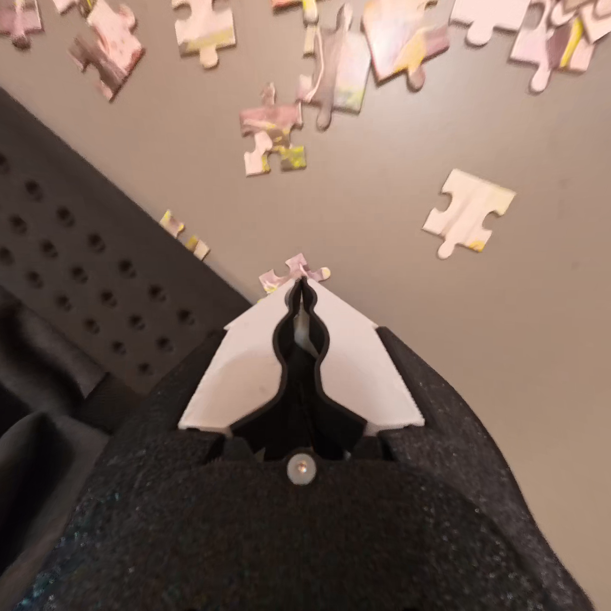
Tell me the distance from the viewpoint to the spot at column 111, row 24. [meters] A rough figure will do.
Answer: approximately 0.13 meters
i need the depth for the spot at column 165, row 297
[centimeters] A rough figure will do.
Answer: approximately 15 centimeters
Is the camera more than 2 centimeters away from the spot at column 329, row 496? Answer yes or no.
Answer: yes
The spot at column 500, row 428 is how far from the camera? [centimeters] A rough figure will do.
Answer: approximately 16 centimeters
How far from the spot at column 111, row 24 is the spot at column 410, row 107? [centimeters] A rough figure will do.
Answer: approximately 16 centimeters
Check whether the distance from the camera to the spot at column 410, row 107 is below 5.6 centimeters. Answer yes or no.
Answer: no
